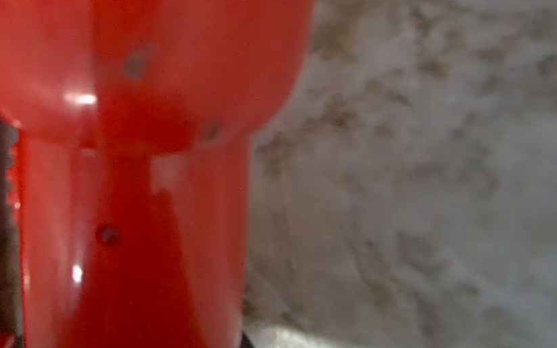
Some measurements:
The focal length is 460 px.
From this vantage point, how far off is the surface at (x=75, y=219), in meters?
Roughly 0.058 meters.
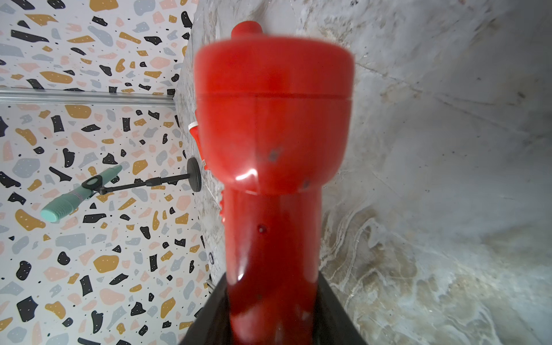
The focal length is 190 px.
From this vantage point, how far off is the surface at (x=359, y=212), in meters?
Roughly 0.199 meters.
